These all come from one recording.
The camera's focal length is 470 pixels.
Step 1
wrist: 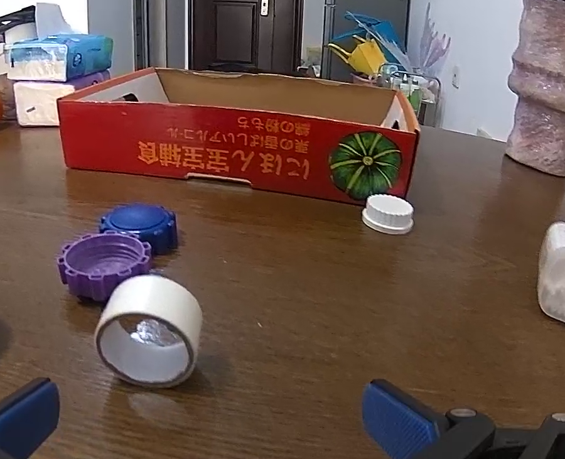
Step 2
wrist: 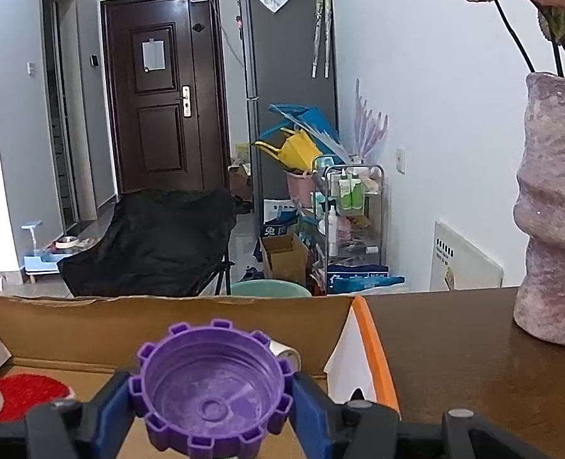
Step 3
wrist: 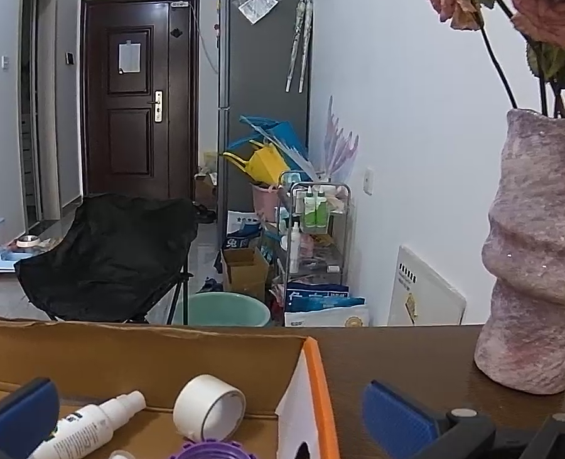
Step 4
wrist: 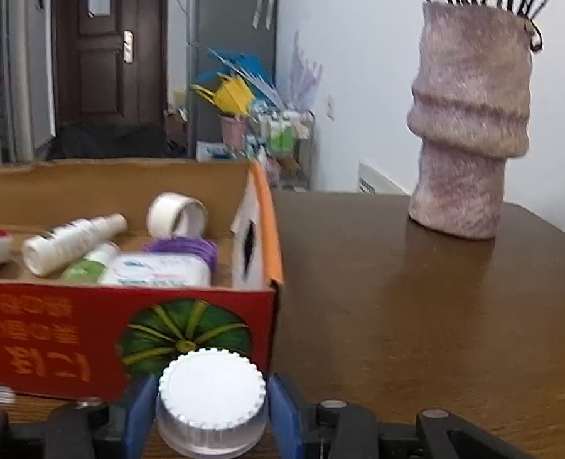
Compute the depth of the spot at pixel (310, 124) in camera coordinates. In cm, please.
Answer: Roughly 199.5 cm.
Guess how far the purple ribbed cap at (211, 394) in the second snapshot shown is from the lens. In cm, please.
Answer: The purple ribbed cap at (211, 394) in the second snapshot shown sits about 14.0 cm away.
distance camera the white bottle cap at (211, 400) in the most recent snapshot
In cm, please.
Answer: Estimated at 12.3 cm.
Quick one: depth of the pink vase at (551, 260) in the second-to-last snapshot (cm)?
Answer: The camera is 33.7 cm from the pink vase at (551, 260) in the second-to-last snapshot.
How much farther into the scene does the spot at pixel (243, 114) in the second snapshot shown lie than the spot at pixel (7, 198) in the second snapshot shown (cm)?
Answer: Depth difference is 209.7 cm.
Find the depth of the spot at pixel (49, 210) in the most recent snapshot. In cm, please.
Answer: I'd say 39.4 cm.
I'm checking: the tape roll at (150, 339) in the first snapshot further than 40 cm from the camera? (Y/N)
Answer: N.
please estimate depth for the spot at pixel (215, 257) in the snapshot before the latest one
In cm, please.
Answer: It's about 290.8 cm away.
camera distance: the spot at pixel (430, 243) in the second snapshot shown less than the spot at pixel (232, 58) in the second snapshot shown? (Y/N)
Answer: Y.
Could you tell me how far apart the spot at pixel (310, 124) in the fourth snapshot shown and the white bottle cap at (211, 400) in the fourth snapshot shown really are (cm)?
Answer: roughly 194.3 cm
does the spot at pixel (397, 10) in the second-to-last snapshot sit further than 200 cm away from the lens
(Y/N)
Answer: N.
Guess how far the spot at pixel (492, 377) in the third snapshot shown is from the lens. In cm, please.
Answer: I'd estimate 39.3 cm.
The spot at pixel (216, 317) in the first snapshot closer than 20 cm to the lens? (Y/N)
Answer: N.
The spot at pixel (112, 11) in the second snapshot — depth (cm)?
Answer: Looks like 412.1 cm.
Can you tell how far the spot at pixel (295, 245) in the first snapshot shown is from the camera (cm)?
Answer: I'd say 32.4 cm.
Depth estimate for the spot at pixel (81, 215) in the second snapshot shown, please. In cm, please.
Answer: It's about 369.7 cm away.
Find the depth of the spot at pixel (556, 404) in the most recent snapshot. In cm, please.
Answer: Close to 23.4 cm.
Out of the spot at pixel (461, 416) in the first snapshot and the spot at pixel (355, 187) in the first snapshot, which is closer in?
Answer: The spot at pixel (461, 416) in the first snapshot is the nearer one.
